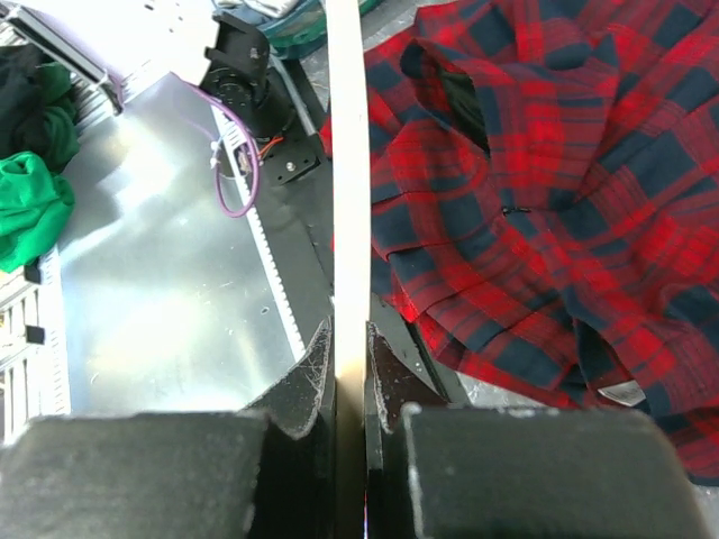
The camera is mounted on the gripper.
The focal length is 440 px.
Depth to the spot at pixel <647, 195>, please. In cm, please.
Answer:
37.2 cm.
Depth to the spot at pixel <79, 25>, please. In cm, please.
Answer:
67.8 cm.
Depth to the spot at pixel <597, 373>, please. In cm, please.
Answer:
31.4 cm.
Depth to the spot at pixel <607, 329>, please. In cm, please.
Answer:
28.5 cm.
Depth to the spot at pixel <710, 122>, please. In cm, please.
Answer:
36.7 cm.
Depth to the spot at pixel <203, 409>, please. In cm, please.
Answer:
51.0 cm.
